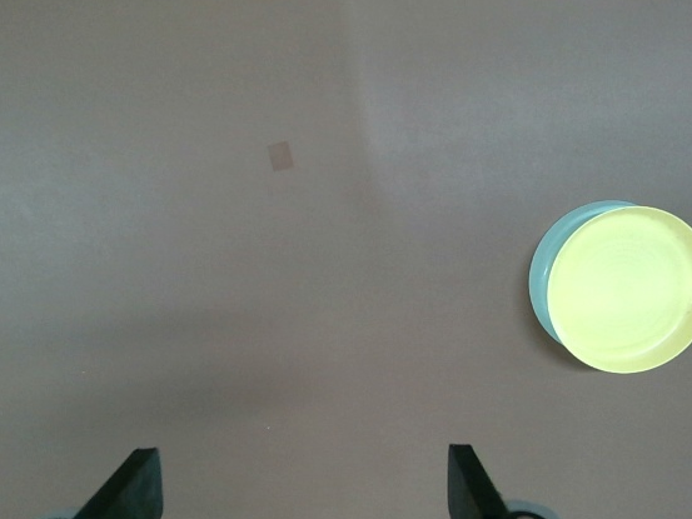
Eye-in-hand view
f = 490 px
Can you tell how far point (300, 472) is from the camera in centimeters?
About 58 cm
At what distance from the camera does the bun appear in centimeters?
Bun not visible
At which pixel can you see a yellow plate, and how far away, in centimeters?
(631, 289), 54 cm
